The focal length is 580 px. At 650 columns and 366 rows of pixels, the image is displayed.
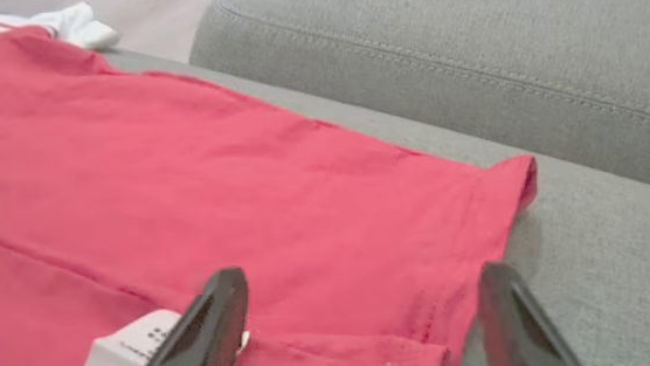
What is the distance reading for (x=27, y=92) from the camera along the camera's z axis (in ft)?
0.89

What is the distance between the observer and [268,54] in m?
0.47

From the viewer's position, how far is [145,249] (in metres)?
0.19

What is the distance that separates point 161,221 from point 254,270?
4.2 centimetres

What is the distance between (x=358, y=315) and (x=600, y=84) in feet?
1.00

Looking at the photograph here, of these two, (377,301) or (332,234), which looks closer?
(377,301)

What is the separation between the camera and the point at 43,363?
15.7cm

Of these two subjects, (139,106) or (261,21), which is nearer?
(139,106)

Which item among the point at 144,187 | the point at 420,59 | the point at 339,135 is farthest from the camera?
the point at 420,59

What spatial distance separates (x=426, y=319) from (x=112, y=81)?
0.20m

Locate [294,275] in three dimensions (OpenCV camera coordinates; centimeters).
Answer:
(-1.0, 3.0, 18.4)

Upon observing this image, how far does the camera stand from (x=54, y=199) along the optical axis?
212 mm

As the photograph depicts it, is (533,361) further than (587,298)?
No

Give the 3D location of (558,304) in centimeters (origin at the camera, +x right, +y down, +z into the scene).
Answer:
(7.8, 4.1, 18.6)

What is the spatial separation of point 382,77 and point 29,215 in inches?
11.25

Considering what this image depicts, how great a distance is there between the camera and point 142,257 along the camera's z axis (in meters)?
0.19

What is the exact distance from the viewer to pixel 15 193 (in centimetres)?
21.4

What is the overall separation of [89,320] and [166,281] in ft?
0.08

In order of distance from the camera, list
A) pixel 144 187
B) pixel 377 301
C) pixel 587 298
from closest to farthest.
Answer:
pixel 377 301, pixel 587 298, pixel 144 187

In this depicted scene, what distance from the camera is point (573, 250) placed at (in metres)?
0.21

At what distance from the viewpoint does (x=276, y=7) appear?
1.552 feet

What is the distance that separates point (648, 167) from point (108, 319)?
0.35 metres

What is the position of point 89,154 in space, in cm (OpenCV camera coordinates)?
(-9.4, -1.1, 23.7)
